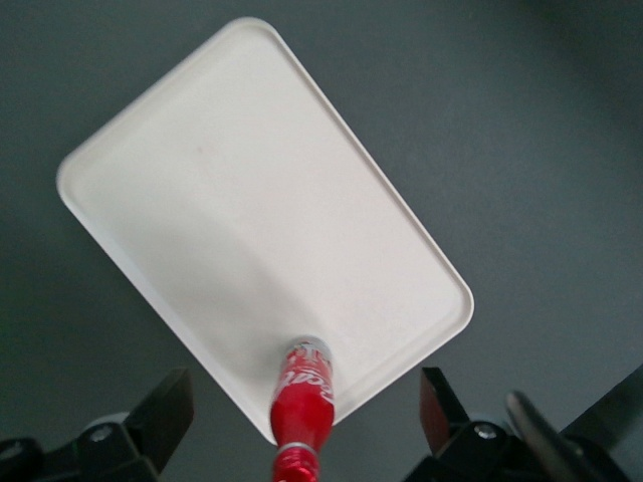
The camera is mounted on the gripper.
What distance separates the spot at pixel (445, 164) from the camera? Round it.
About 0.38 m from the camera.
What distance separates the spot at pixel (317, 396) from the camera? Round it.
About 0.27 m from the camera.
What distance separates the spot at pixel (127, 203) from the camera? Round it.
About 0.37 m from the camera.
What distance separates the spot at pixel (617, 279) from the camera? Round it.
About 0.40 m from the camera.
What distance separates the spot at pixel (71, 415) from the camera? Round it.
About 0.39 m from the camera.
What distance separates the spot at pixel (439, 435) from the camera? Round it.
About 0.11 m from the camera.
